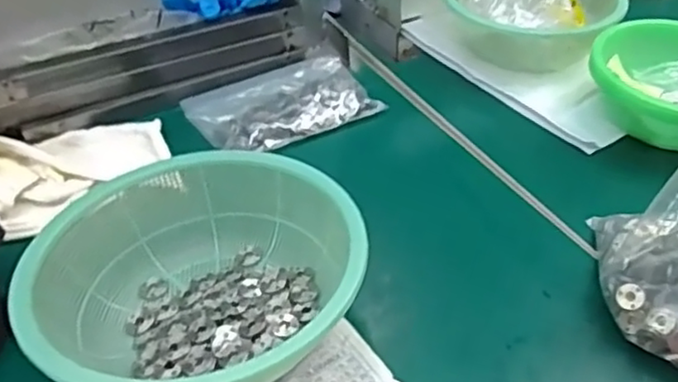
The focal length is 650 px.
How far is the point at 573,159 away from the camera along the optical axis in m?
0.546

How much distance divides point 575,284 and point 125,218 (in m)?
0.309

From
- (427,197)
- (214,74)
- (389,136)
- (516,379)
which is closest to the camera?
(516,379)

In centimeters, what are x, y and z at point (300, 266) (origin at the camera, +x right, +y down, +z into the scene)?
(-2.4, 5.2, 45.2)

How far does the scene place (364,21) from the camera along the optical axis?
712 mm

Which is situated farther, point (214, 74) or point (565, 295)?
point (214, 74)

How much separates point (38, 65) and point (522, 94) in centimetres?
42.1

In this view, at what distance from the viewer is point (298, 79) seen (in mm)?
633

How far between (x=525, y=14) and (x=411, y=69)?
13.0 centimetres

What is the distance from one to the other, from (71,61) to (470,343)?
0.411 meters

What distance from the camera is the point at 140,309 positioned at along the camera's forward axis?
0.439 metres

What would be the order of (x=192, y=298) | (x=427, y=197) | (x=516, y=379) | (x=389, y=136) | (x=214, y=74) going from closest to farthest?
1. (x=516, y=379)
2. (x=192, y=298)
3. (x=427, y=197)
4. (x=389, y=136)
5. (x=214, y=74)

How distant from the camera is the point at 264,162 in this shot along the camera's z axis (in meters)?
0.453

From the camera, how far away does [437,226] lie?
0.493 meters

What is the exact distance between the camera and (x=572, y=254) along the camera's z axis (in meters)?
0.450

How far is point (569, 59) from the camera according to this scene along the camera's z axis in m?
0.626

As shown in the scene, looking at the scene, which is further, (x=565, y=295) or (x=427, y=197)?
(x=427, y=197)

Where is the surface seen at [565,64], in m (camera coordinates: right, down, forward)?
(0.227, -0.127, 0.627)

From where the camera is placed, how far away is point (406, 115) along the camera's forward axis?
0.594 meters

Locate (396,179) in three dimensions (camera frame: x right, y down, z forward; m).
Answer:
(0.048, -0.010, 0.535)

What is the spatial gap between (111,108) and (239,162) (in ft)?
0.709

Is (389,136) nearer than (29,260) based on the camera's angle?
No

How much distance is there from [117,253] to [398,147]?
0.236 meters
